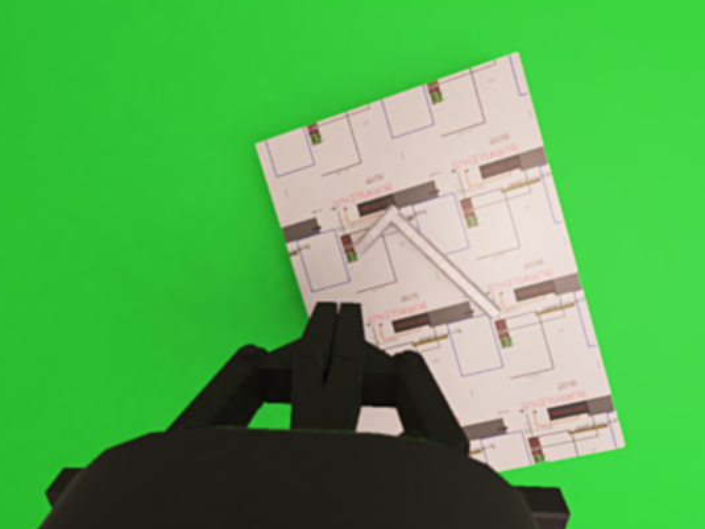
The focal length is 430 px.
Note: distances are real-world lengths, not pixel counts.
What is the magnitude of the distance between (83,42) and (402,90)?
0.209 metres

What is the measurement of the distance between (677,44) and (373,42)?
164 mm

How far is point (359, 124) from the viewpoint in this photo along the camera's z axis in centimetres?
22.8

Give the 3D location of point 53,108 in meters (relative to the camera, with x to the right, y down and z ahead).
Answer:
(-0.198, -0.103, 0.291)

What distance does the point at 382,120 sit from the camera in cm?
22.6

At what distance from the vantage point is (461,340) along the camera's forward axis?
0.758ft

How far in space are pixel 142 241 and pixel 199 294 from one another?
0.052m

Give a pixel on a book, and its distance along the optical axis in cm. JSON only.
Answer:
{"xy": [485, 225], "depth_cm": 22.3}

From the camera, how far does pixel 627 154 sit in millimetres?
235

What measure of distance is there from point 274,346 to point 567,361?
17.3 centimetres

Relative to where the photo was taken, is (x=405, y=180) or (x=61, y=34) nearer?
(x=405, y=180)

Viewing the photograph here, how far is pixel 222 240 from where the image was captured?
0.281 metres

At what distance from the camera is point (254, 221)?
276 millimetres

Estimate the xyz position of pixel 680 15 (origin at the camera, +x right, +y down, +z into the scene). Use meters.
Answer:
(0.174, -0.132, 0.224)

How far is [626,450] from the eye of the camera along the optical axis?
0.829 feet

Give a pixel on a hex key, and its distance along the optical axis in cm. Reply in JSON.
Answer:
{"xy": [430, 254], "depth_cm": 22.2}

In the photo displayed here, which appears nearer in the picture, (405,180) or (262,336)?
(405,180)

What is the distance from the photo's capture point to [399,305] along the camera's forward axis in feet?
0.770
